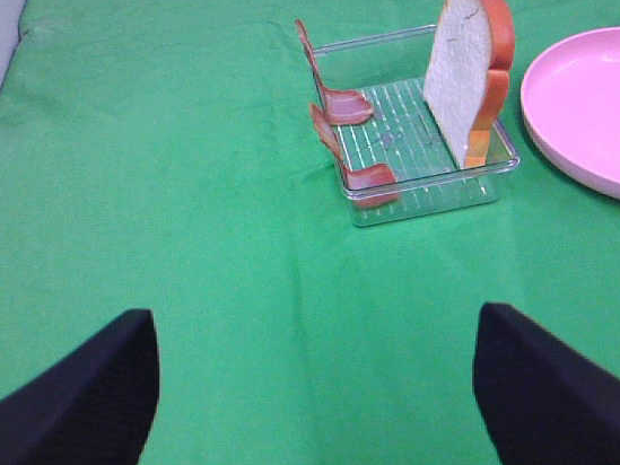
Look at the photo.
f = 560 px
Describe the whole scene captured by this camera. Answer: A see-through container with a grey base sits on a green surface, holding reddish-brown wavy pieces and an upright pale slice with an orange-brown edge. Part of a pink, round-edged dish shows at the right. Two dark, blurry gripper fingers reach in from the bottom of the view.
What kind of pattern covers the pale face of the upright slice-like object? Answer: Small speckles
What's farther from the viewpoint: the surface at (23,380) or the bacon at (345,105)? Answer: The bacon at (345,105), by depth.
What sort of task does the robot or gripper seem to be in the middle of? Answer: Moving toy food items
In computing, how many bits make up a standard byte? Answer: Eight bits
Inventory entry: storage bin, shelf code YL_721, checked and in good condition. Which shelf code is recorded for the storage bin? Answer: The shelf code is YL_721.
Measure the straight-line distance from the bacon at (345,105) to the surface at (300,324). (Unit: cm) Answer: My estimate is 23.3 centimeters.
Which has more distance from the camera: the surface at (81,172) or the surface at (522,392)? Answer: I'd go with the surface at (81,172).
